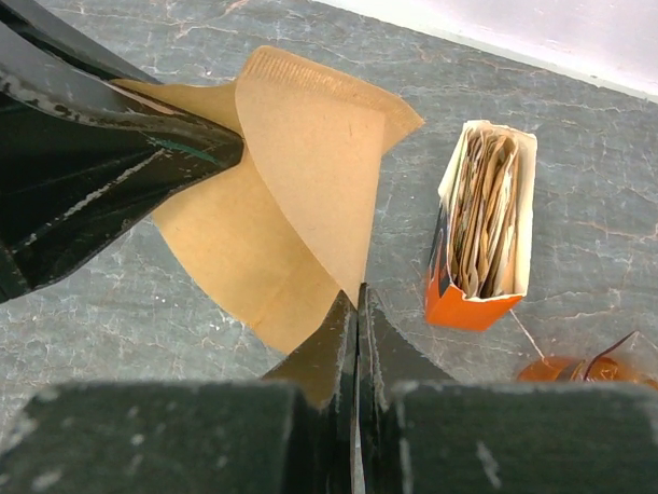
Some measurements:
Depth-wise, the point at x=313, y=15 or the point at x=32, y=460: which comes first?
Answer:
the point at x=32, y=460
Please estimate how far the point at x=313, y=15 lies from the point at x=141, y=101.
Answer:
517 millimeters
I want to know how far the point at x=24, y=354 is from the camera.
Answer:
448 millimeters
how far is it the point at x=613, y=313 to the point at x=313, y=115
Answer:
404 millimeters
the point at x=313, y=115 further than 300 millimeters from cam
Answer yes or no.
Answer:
no
